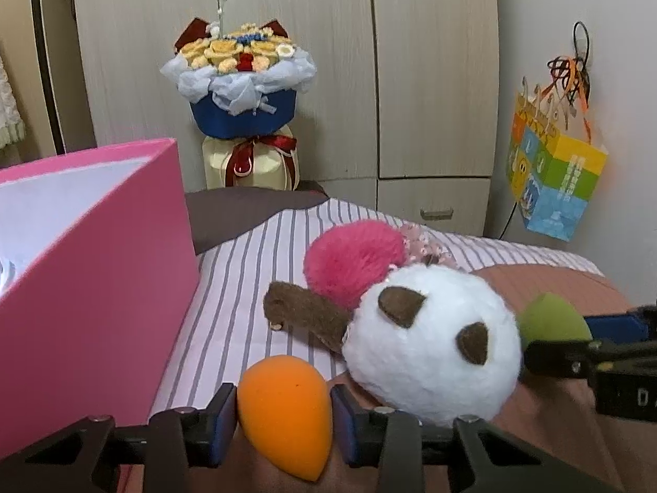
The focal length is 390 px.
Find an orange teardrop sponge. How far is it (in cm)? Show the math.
Location: (281, 398)
Endpoints: (284, 355), (284, 472)
Size in pixels = 472 - 355 = 117 px
True size ≈ 4.5 cm
Distance from the camera = focal length * true size / size in pixels = 390 * 4.5 / 117 = 15.0 cm
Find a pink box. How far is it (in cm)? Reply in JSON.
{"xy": [67, 314], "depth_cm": 12.2}
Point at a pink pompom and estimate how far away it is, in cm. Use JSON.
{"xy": [354, 262], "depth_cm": 20.2}
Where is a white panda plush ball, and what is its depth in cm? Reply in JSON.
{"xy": [427, 345], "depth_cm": 14.5}
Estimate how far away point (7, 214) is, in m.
0.270
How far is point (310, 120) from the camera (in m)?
0.861
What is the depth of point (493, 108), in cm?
82.9
